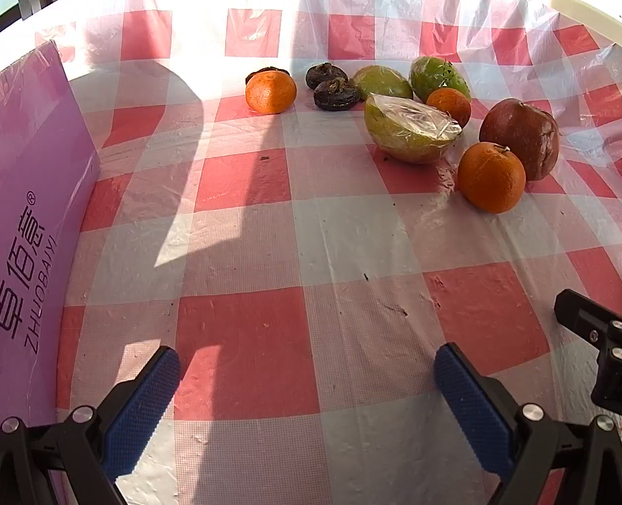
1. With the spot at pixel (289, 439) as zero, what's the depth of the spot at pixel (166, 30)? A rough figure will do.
0.12 meters
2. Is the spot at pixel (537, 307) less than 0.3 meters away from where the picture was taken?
Yes
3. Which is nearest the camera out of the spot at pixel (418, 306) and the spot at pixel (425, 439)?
The spot at pixel (425, 439)
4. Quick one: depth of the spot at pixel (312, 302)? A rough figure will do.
0.13 meters
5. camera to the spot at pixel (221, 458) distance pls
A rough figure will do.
0.09 meters
